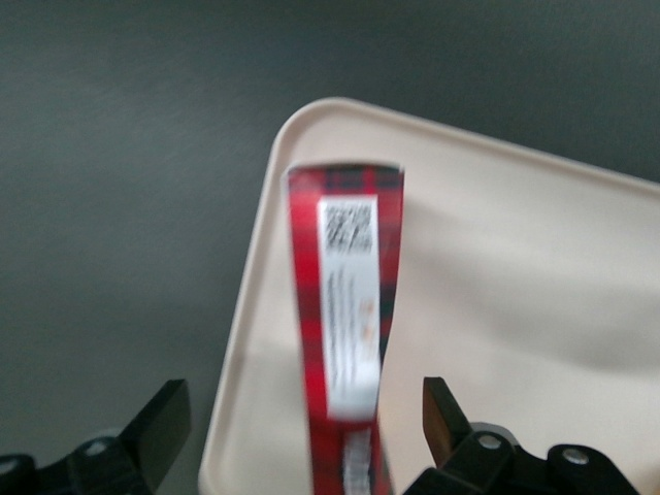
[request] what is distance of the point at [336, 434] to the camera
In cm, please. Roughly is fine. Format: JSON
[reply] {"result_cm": 14}
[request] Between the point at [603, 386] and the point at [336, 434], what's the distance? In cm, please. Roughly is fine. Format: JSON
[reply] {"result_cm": 21}
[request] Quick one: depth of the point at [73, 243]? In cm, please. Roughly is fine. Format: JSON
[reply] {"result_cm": 24}
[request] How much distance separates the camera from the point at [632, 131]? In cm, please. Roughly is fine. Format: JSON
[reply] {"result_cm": 24}
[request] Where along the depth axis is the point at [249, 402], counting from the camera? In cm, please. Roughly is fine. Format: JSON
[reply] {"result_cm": 25}
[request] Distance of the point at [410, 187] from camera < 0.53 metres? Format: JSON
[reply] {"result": true}
